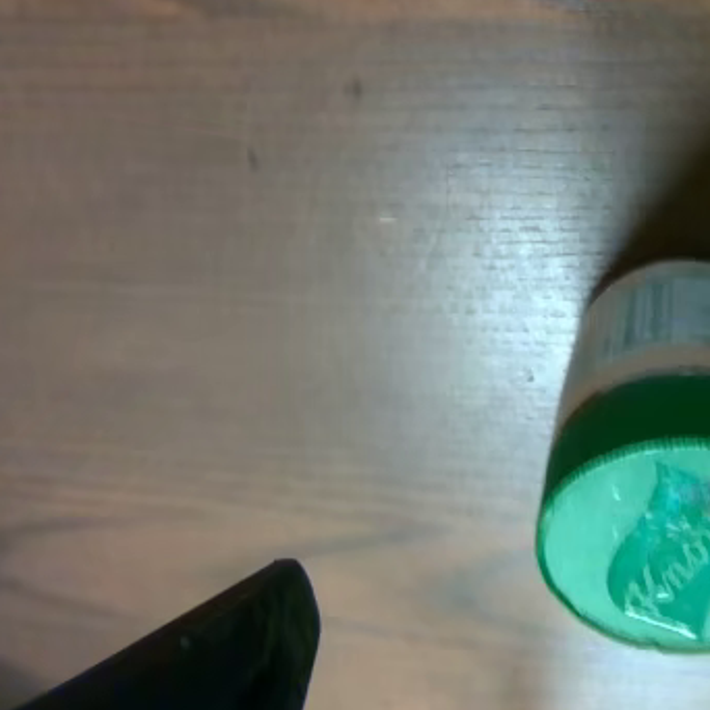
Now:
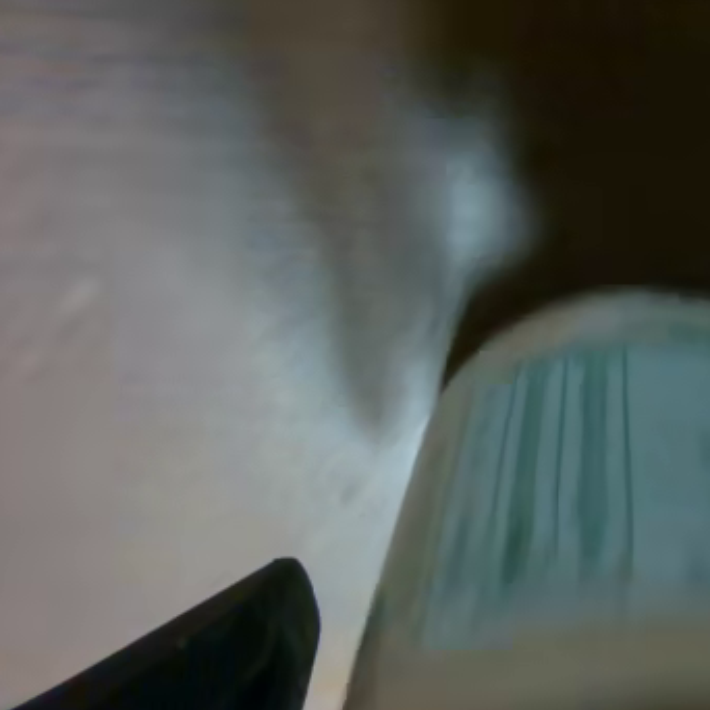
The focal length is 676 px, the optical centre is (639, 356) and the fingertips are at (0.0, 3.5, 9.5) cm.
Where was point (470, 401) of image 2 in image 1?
[606, 304]
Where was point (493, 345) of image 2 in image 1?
[614, 285]
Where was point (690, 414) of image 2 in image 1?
[702, 305]
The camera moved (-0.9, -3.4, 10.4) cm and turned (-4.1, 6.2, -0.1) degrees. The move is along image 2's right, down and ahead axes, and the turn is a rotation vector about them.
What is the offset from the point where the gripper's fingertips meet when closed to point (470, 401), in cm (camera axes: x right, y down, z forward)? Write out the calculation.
Match in image 1: (606, 304)
Lens distortion: small
Corrected for the turn = (606, 304) rotated by (4.1, -6.2, 0.1) degrees = (532, 254)
Parallax in y = 254 - 401 = -147 px
Pixels from centre = 254 - 356 = -102 px
Depth = (focal length · move down - pixels from centre · move ahead) / parallax = (676 · (-3.4) - (-102) · 10.4) / (-147) = (-2298.4 - (-1060.8)) / (-147) = -1237.6 / (-147) = 8.4 cm
Right of the camera = (x - centre x) · depth / focal length = (470 - 639) · 8.4 / 676 = -2.1 cm
Down from the camera = (y - centre y) · depth / focal length = (401 - 356) · 8.4 / 676 = 0.6 cm
From the fingertips = (right, down, depth) - fingertips = (-2.1, 0.6, 8.4) - (0.0, 3.5, 9.5) = (-2.1, -2.9, -1.1) cm
Between the fingers? no
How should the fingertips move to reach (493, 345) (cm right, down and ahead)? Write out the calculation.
Match in image 1: (614, 285)
Lens distortion: small
Corrected for the turn = (614, 285) rotated by (4.1, -6.2, 0.1) degrees = (540, 235)
Parallax in y = 235 - 345 = -110 px
Pixels from centre = 235 - 356 = -121 px
Depth = (focal length · move down - pixels from centre · move ahead) / parallax = (676 · (-3.4) - (-121) · 10.4) / (-110) = (-2298.4 - (-1258.4)) / (-110) = -1040 / (-110) = 9.5 cm
Right of the camera = (x - centre x) · depth / focal length = (493 - 639) · 9.5 / 676 = -2.1 cm
Down from the camera = (y - centre y) · depth / focal length = (345 - 356) · 9.5 / 676 = -0.2 cm
From the fingertips = (right, down, depth) - fingertips = (-2.1, -0.2, 9.5) - (0.0, 3.5, 9.5) = (-2.1, -3.7, 0.0) cm
Between the fingers? no
